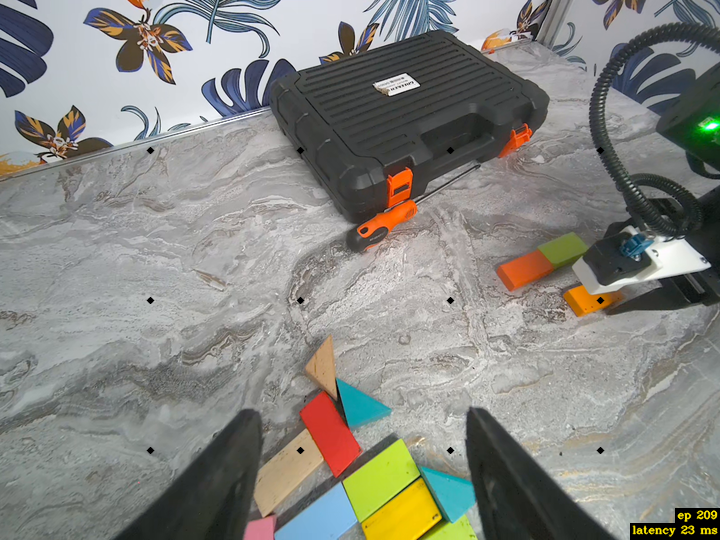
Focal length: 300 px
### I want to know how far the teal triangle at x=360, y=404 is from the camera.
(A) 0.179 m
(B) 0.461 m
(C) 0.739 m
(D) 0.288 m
D

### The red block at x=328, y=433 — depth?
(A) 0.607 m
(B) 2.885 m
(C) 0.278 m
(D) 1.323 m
C

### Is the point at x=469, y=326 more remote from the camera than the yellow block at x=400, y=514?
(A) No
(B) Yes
B

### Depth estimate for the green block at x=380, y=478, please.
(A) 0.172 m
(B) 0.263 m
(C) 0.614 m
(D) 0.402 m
B

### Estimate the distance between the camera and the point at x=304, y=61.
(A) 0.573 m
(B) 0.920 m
A

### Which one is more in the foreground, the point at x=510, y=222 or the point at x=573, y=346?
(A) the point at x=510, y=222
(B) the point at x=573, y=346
B

